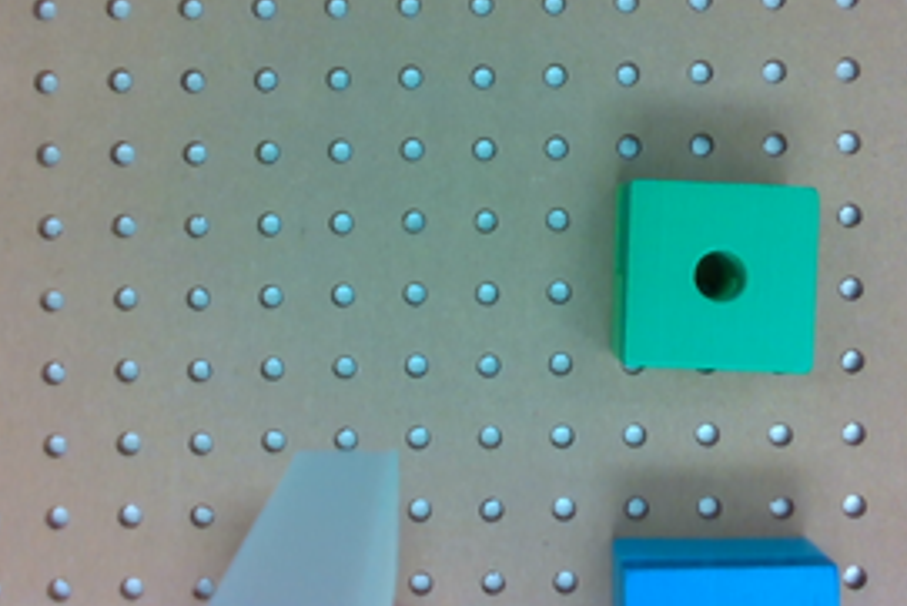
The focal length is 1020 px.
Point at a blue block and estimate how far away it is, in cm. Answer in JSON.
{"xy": [724, 580], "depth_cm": 33.0}
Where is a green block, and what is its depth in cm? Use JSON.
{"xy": [717, 276], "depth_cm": 35.2}
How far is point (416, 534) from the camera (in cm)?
36.1
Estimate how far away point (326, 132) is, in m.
0.359
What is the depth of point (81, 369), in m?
0.361
